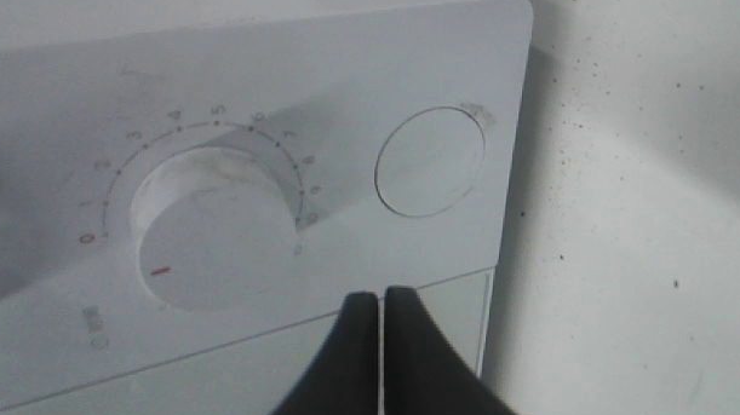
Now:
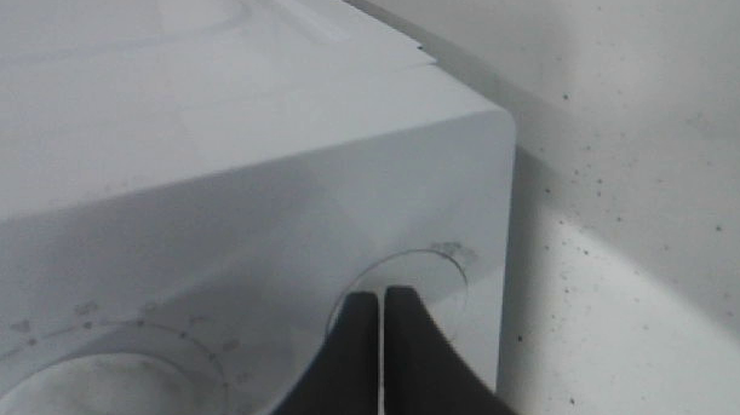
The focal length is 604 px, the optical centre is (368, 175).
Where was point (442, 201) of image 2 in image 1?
[472, 66]
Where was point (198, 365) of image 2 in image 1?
[285, 170]
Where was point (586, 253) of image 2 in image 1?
[581, 127]
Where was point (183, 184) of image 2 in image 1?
[287, 27]
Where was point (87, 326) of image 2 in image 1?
[216, 123]
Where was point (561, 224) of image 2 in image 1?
[563, 107]
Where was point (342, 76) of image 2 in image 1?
out of view
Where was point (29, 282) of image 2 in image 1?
[183, 82]
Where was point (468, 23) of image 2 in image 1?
out of view
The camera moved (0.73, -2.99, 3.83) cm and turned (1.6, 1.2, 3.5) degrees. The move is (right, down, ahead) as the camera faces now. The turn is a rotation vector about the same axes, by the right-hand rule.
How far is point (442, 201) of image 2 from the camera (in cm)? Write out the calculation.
Same point in image 1: (472, 66)
Lens distortion: small
With the camera's turn undone = (472, 66) rotated by (-1.6, -1.2, -3.5) degrees = (452, 78)
Shift in y = 78 - 201 = -123 px
Pixels from centre = 78 - 175 = -97 px
Depth = (focal length * move down - pixels from centre * move ahead) / shift = (604 * (-2.99) - (-97) * 3.83) / (-123) = (-1805.96 - (-371.51)) / (-123) = -1434.45 / (-123) = 11.7 cm
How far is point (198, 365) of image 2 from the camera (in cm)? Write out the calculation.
Same point in image 1: (285, 170)
Lens distortion: small
With the camera's turn undone = (285, 170) rotated by (-1.6, -1.2, -3.5) degrees = (272, 192)
Shift in y = 192 - 365 = -173 px
Pixels from centre = 192 - 175 = 17 px
Depth = (focal length * move down - pixels from centre * move ahead) / shift = (604 * (-2.99) - 17 * 3.83) / (-173) = (-1805.96 - 65.11) / (-173) = -1871.07 / (-173) = 10.8 cm
